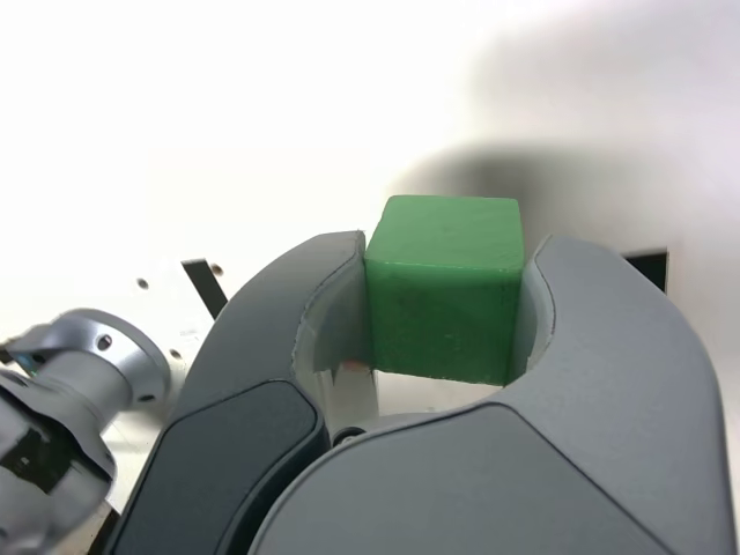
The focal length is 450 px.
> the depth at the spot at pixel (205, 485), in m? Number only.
0.061
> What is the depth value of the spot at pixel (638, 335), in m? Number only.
0.070
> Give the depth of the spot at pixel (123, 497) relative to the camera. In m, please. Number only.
0.516
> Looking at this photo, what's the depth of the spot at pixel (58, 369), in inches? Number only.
12.8
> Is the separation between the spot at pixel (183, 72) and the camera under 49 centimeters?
yes
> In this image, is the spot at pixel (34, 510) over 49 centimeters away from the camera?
no
